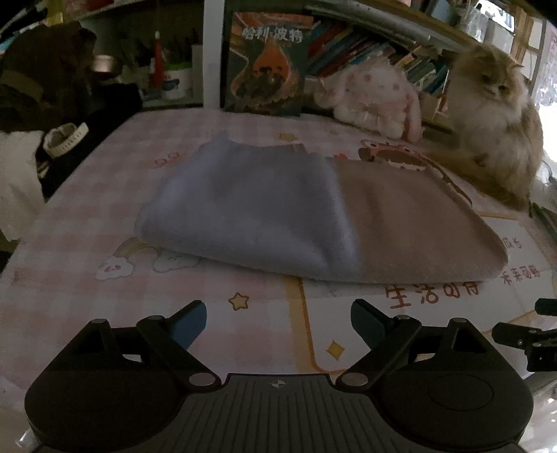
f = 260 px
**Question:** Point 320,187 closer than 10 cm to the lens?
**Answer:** No.

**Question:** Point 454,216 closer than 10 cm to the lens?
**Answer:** No.

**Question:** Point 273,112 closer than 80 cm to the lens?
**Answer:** Yes.

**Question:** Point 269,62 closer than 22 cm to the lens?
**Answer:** No.

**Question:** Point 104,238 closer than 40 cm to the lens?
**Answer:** Yes.

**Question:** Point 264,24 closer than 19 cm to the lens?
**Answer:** No.

